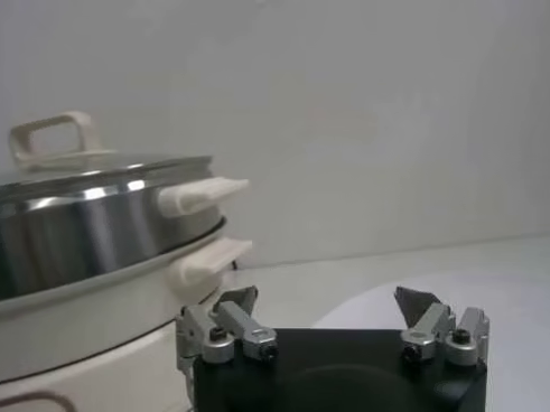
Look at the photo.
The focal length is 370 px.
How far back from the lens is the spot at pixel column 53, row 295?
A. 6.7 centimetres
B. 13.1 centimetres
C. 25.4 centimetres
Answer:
C
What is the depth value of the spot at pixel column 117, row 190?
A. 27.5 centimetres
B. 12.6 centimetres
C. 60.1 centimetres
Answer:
A
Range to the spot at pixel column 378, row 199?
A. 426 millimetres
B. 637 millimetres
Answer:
B
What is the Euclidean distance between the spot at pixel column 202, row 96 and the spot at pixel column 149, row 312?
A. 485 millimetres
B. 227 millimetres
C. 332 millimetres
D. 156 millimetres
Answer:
A
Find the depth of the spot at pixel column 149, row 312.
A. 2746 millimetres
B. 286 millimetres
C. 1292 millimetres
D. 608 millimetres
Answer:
B
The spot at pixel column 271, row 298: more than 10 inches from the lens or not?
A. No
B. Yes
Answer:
B
